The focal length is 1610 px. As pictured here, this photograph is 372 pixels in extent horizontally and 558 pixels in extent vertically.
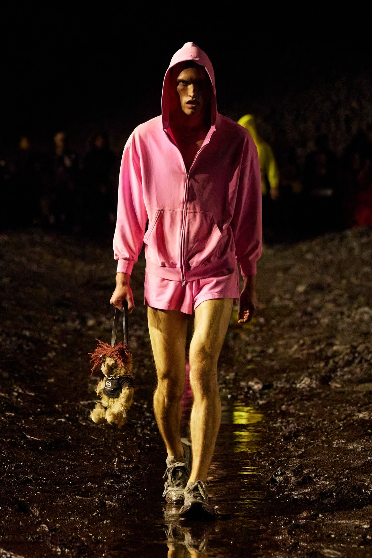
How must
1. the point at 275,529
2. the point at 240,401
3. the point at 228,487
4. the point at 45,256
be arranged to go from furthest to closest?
the point at 45,256 → the point at 240,401 → the point at 228,487 → the point at 275,529

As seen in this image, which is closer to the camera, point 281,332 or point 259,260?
point 281,332

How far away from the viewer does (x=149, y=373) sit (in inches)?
596

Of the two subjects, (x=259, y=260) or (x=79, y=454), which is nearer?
(x=79, y=454)

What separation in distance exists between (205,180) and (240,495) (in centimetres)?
174

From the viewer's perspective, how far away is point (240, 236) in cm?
834

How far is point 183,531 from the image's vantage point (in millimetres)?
7331

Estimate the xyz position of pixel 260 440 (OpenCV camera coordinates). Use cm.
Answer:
(51, 109, 1089)

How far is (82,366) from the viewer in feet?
50.9

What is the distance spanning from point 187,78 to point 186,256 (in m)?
0.91

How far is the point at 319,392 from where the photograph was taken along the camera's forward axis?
520 inches

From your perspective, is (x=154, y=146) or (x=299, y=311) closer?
(x=154, y=146)

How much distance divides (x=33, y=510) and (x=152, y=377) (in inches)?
276

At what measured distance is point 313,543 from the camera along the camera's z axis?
680cm

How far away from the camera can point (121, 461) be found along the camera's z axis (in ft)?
32.1

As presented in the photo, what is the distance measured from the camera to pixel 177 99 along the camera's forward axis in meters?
8.43

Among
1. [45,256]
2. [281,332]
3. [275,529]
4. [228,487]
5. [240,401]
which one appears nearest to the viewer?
[275,529]

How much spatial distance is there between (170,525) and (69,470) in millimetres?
1942

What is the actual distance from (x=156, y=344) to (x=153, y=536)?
1374 mm

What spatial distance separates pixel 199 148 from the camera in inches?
318

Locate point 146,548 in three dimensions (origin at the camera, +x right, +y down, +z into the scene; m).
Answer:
(-0.17, 1.15, 6.89)

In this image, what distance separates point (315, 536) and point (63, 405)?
573 centimetres

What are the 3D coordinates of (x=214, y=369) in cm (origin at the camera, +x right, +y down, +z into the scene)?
(14, 45, 794)
